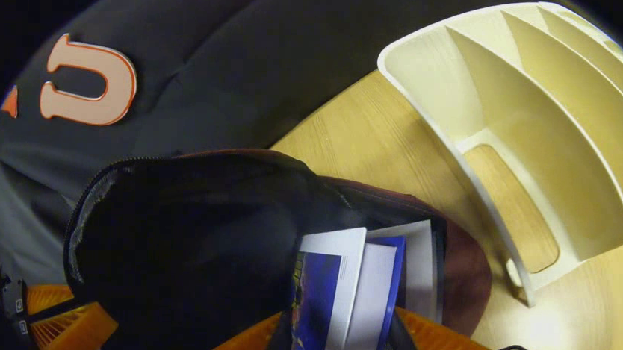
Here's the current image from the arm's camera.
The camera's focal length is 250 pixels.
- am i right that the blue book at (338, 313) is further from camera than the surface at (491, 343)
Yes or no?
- No.
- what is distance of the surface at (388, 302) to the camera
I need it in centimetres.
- 10cm.
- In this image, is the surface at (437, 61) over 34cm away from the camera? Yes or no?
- No.
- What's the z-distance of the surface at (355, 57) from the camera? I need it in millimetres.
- 408mm.
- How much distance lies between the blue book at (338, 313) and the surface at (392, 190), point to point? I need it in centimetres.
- 26cm.
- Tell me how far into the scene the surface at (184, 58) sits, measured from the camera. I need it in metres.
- 0.31m.
